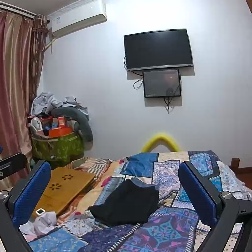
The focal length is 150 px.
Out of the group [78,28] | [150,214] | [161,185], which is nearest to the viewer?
[150,214]

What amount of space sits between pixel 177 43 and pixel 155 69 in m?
0.386

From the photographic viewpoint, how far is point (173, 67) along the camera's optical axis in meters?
1.467

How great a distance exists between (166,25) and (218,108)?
110.2 centimetres

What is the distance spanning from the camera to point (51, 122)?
1.755m

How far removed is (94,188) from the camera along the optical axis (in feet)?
2.603

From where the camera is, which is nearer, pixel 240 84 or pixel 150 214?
pixel 150 214

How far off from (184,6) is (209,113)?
1.299 m

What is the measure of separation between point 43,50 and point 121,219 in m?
2.366

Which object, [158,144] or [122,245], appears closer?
[122,245]

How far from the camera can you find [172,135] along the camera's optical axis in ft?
5.424

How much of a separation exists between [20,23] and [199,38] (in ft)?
7.697

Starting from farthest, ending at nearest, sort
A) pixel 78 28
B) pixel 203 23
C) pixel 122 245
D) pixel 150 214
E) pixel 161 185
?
pixel 78 28 → pixel 203 23 → pixel 161 185 → pixel 150 214 → pixel 122 245

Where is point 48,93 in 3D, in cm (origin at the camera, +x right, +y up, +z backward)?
(-110.1, 45.8, -191.5)

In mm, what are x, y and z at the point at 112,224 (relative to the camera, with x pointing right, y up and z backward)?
(-44, -377, -492)

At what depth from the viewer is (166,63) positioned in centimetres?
145.0

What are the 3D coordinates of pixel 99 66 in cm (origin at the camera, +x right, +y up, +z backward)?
(-31.9, 72.4, -174.5)

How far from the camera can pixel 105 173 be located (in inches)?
39.28

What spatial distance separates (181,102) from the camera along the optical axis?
5.113 ft

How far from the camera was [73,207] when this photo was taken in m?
0.673

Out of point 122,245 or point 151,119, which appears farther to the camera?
point 151,119

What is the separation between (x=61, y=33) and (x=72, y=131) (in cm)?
143.3

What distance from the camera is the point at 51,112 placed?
1801 mm
